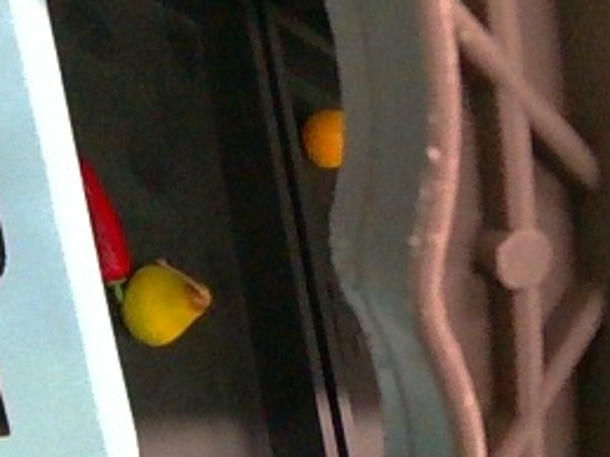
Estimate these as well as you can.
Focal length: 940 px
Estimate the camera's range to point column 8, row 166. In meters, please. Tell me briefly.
0.236 metres from the camera.
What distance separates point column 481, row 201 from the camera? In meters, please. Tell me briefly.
It's roughly 0.064 metres from the lens.
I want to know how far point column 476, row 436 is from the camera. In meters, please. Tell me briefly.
Roughly 0.062 metres.
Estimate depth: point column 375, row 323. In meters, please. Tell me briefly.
About 0.066 metres.
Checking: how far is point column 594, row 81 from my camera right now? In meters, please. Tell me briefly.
Point column 594, row 81 sits about 0.063 metres away.
